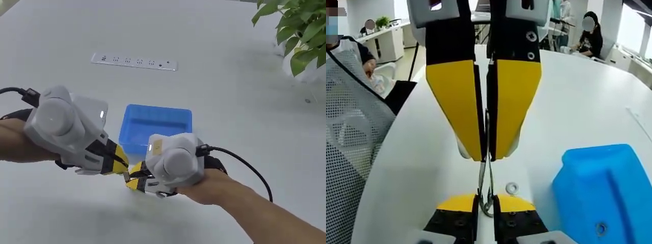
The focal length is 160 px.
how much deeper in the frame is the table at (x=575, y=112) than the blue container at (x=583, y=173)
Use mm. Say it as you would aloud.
One hundred fourteen millimetres

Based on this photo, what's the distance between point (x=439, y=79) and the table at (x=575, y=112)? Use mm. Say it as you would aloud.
Two hundred ninety-five millimetres

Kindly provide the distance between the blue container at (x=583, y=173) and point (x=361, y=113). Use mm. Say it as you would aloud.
Three hundred twenty-six millimetres

